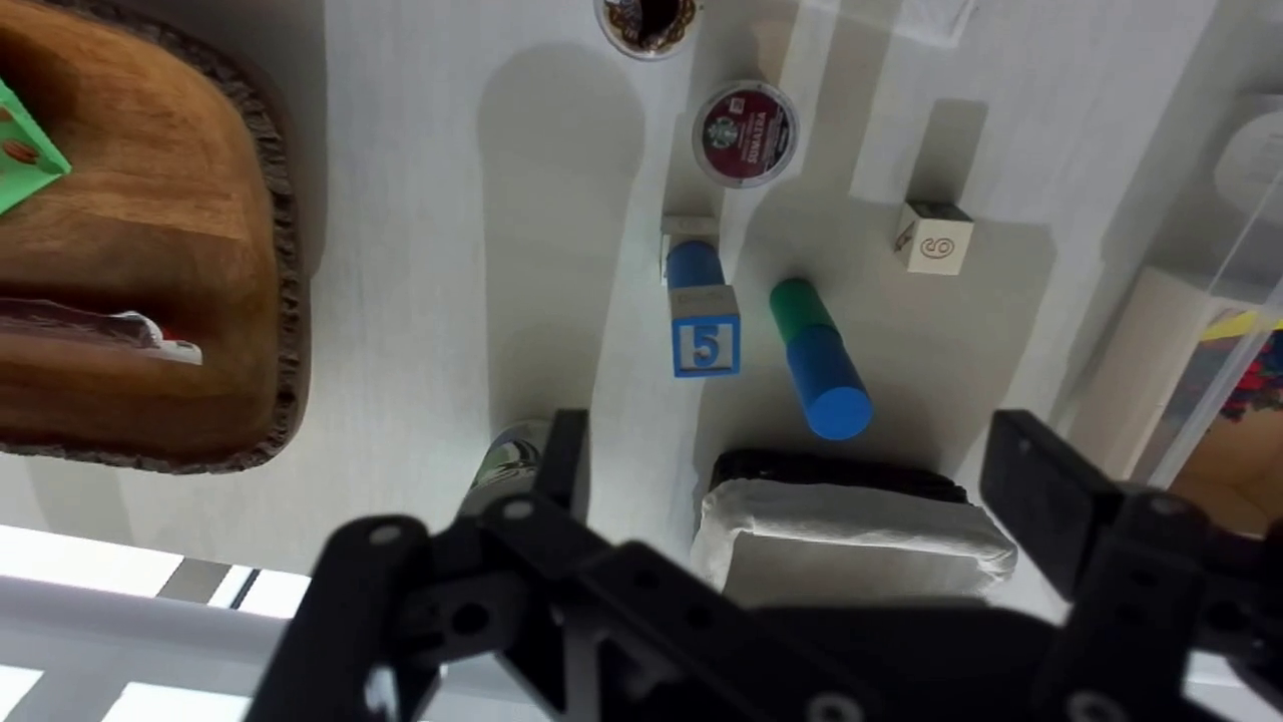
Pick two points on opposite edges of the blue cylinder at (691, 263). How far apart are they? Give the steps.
Physical size: about 2.6 cm
Opposite edges: (666, 266), (718, 261)
Size in pixels = sqrt((718 - 666)^2 + (266 - 261)^2) = 52 px
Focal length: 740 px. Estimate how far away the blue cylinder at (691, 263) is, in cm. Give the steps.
Depth = focal length * physical size / size in pixels = 740 * 2.6 / 52 = 37.0 cm
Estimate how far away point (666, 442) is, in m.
0.48
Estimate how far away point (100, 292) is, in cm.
40.8
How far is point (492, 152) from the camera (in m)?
0.39
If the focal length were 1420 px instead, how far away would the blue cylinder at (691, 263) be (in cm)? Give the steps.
Depth = focal length * physical size / size in pixels = 1420 * 2.6 / 52 = 71.0 cm
